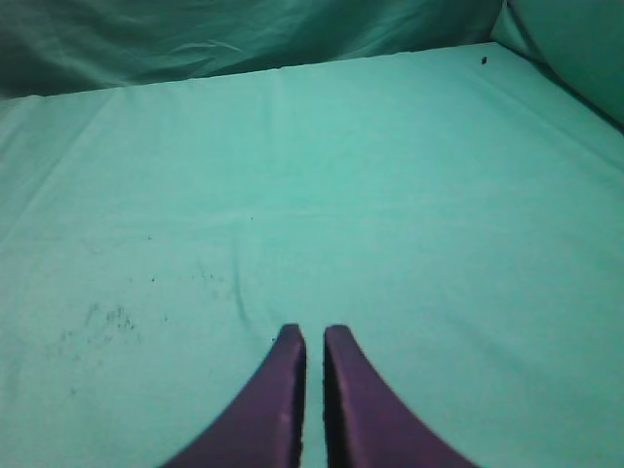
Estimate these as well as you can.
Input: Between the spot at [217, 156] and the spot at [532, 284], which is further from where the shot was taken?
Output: the spot at [217, 156]
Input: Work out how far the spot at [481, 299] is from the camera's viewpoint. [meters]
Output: 0.311 meters
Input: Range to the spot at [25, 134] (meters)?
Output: 0.584 meters
